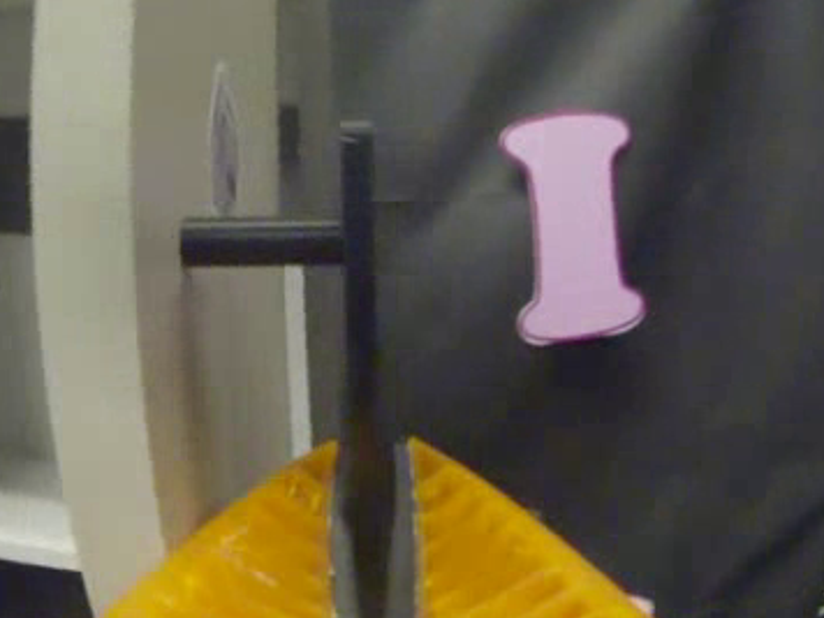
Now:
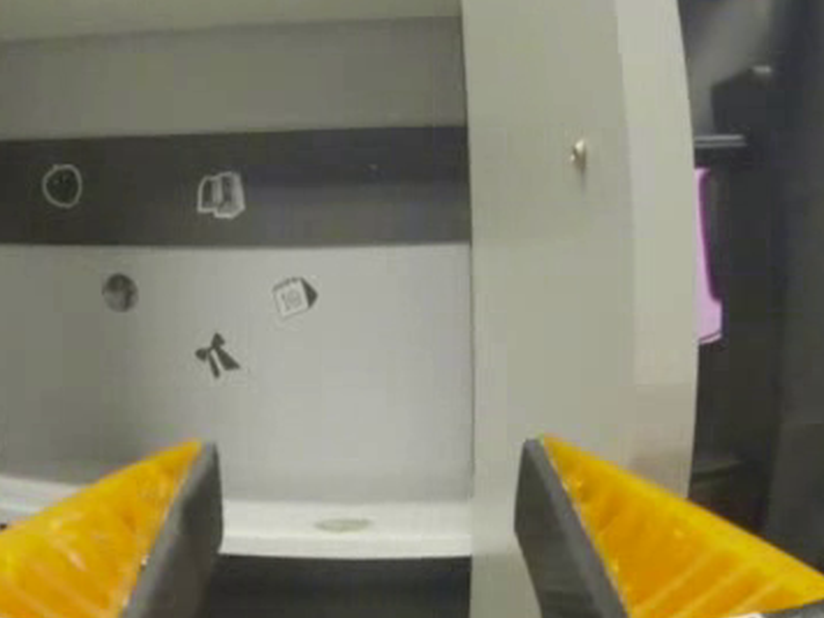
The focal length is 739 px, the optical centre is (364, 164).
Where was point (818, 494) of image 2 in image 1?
[739, 493]
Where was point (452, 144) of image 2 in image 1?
[309, 126]
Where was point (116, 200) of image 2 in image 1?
out of view
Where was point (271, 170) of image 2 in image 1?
hidden
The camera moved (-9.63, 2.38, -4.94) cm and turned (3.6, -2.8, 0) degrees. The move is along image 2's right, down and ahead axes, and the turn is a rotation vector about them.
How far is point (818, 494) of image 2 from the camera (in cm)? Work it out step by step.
Match in image 1: (739, 493)
Lens distortion: too large to triangulate
Estimated depth ≈ 83.2 cm
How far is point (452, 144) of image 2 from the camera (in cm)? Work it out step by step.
Match in image 1: (309, 126)
Lens distortion: small
Without the rotation = (309, 126) rotated by (-3.6, 2.8, 0) degrees = (345, 173)
Shift in x = 345 - 452 = -107 px
Pixels from centre = 345 - 364 = -19 px
Depth = (focal length · move right - pixels from centre · move ahead) / shift = (739 · (-9.63) - (-19) · (-4.94)) / (-107) = (-7116.57 - 93.86) / (-107) = -7210.43 / (-107) = 67.4 cm
